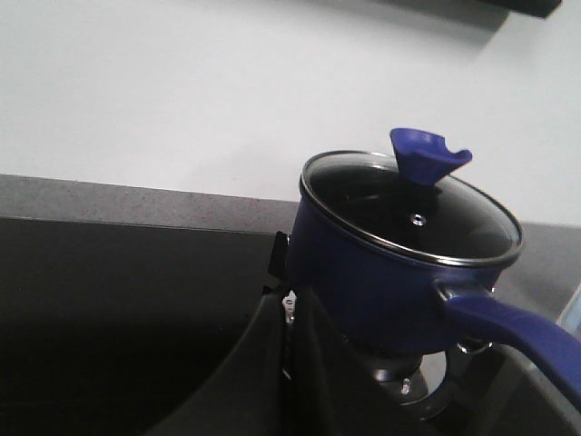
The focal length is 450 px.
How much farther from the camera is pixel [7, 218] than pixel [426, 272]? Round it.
Behind pixel [426, 272], at a greater camera distance, sits pixel [7, 218], by 0.18 m.
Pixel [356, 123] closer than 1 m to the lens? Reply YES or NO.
YES
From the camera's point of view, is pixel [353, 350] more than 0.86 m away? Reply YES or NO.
NO
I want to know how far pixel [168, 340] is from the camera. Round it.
Seen from the camera, pixel [168, 340] lies at a depth of 0.36 m.
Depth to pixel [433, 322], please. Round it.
The range from the camera to pixel [433, 322] is 0.29 m.
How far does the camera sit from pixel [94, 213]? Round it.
The estimated depth of pixel [94, 213] from the camera is 0.50 m.
